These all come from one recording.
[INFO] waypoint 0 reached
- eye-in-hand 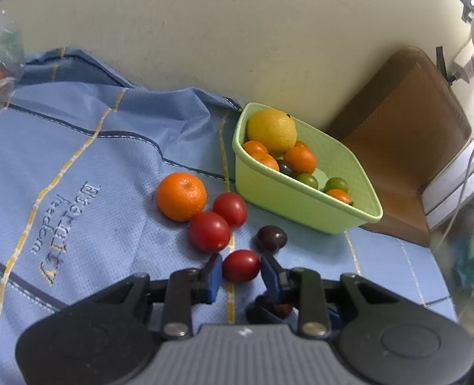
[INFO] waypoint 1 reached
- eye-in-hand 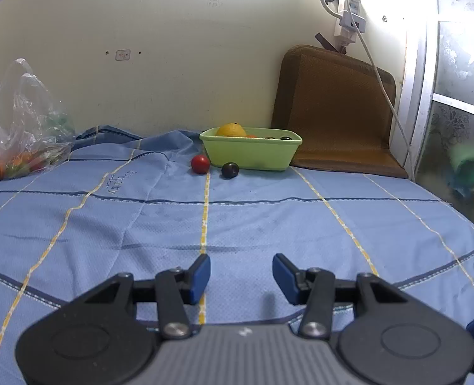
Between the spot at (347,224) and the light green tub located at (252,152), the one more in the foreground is the spot at (347,224).
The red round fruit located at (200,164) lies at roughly 34.6 centimeters from the camera.
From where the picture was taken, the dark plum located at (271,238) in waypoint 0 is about 18.3 centimeters away.
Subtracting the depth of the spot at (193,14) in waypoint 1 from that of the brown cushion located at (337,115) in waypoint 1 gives 13.1 centimeters.
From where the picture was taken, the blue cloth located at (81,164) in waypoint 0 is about 17.0 centimeters away.
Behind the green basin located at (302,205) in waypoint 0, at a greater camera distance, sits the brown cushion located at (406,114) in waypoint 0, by 8.4 centimeters.
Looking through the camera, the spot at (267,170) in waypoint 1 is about 39.2 centimeters away.
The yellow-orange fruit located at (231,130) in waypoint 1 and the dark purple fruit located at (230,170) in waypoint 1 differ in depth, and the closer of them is the dark purple fruit.
